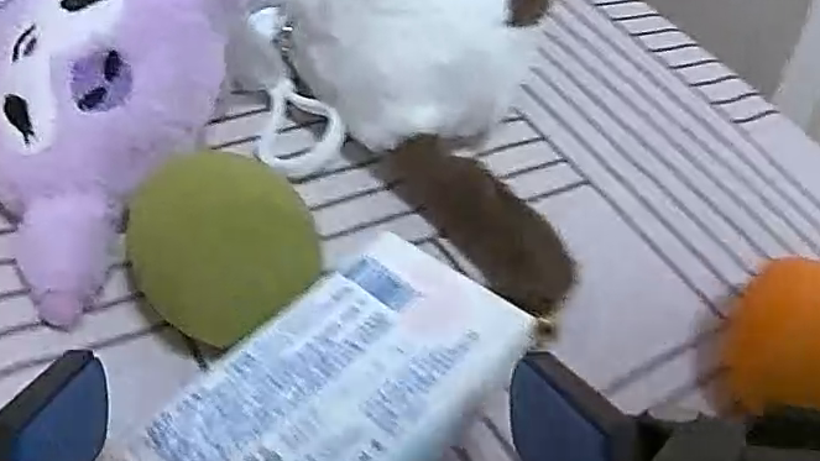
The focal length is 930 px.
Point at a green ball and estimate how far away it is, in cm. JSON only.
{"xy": [218, 235], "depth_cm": 19.1}
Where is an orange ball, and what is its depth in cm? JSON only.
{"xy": [809, 336], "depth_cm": 18.2}
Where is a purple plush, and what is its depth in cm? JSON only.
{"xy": [67, 51], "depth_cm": 21.4}
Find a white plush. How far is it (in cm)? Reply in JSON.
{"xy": [397, 1], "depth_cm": 23.4}
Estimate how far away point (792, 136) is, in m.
0.292
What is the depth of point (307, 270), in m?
0.196
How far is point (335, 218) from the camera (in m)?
0.242
